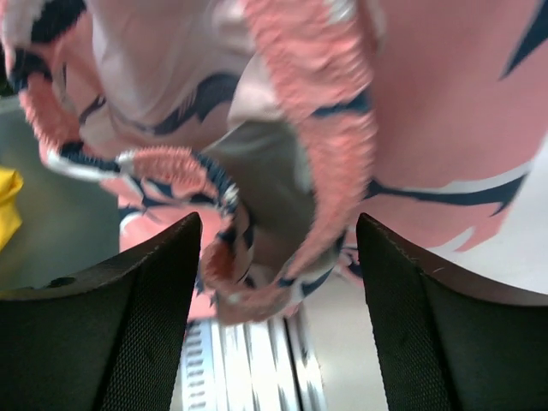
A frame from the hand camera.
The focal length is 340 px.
What's the distance from my viewpoint to pixel (139, 263)?
=> It's 9.0 cm away.
Would you say pixel (69, 355) or pixel (381, 308) is farther from the camera?
=> pixel (381, 308)
Depth to pixel (478, 259), please.
=> It's roughly 44.6 cm from the lens.
